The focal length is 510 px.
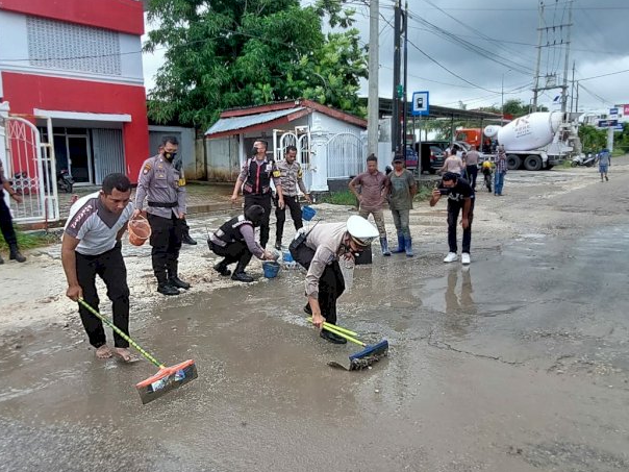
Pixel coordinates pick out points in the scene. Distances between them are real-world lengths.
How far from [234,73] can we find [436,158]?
11.2 metres

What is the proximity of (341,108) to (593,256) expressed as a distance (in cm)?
1256

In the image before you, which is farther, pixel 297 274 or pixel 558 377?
pixel 297 274

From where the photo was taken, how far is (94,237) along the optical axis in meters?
3.70

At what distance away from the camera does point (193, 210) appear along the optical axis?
40.4ft

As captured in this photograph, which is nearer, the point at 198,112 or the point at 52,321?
the point at 52,321

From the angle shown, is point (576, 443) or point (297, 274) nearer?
point (576, 443)

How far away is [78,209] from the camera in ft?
11.9

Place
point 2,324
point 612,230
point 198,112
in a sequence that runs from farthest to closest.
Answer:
point 198,112 > point 612,230 > point 2,324

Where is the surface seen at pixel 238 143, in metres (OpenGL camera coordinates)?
(-2.78, 3.41, -18.43)

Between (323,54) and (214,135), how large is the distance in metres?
5.91

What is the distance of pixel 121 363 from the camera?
13.0ft

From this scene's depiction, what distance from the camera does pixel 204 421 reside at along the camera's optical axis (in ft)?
10.2

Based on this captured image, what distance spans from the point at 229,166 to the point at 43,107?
668cm

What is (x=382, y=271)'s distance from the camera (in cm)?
696

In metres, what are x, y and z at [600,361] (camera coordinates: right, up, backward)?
(2.18, -0.95, -3.95)

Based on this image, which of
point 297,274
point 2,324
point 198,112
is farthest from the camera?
point 198,112

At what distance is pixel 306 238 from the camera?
4448 mm

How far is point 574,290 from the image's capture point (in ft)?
19.2

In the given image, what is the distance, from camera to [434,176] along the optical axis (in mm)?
21945

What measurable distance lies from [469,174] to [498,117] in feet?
49.3

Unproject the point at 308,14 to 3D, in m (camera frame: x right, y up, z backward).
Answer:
(-0.22, 8.11, -18.25)

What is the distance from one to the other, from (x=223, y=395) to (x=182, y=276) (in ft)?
11.0
